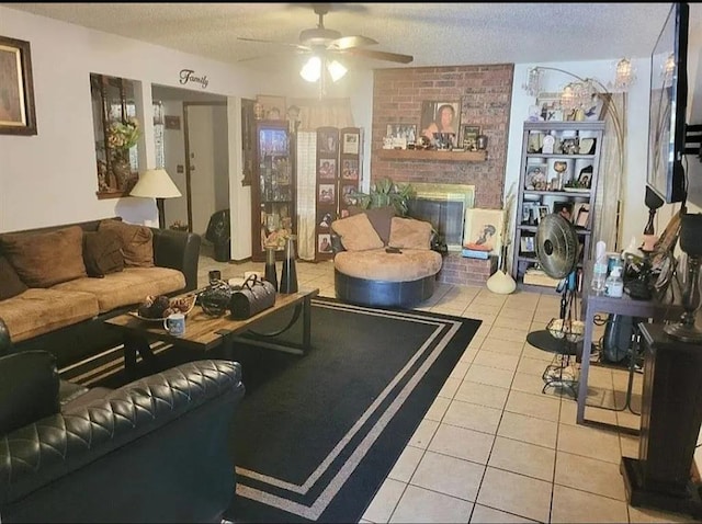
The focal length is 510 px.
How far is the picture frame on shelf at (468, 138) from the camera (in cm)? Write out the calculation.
Endpoints: (470, 124), (470, 151)
True size: about 27.9 cm
Size in pixels = 151 - 124 = 27 px
Depth = focal length * true size / size in pixels = 510 * 27.9 / 27 = 527.0 cm
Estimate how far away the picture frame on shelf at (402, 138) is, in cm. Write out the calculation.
Endpoints: (384, 138), (416, 138)
True size: about 36.4 cm
Size in pixels = 416 - 384 = 32 px
Depth = focal length * true size / size in pixels = 510 * 36.4 / 32 = 580.1 cm
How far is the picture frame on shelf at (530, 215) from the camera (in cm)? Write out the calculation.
Endpoints: (530, 201), (529, 225)
True size: about 25.2 cm
Size in pixels = sqrt((530 - 529)^2 + (225 - 201)^2) = 24 px
Depth = focal length * true size / size in pixels = 510 * 25.2 / 24 = 535.5 cm
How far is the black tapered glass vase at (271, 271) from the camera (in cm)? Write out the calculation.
Endpoints: (272, 247), (275, 291)
True size: about 29.8 cm
Size in pixels = sqrt((275 - 272)^2 + (291 - 247)^2) = 44 px
Depth = focal length * true size / size in pixels = 510 * 29.8 / 44 = 345.4 cm
